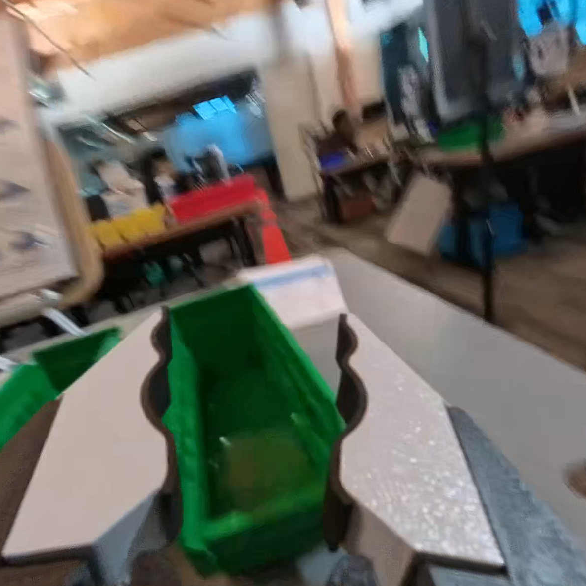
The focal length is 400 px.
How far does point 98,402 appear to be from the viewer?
83mm

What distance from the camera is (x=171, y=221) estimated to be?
1947 mm

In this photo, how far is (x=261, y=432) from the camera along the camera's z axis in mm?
347

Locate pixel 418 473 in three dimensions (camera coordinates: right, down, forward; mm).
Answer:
(23, 34, 72)

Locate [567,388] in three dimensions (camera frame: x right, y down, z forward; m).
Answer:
(0.211, 0.078, 0.324)

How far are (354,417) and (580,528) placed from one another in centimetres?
21.1

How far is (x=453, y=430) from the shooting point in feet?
0.274

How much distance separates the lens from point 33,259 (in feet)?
1.682

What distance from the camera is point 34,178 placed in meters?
0.534

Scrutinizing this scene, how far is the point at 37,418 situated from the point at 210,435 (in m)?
0.306

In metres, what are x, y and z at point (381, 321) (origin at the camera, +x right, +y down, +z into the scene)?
(0.107, 0.042, 0.514)

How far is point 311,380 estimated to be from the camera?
23.8 centimetres

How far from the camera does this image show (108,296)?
2.439 metres

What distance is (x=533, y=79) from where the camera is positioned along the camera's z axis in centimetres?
329.0
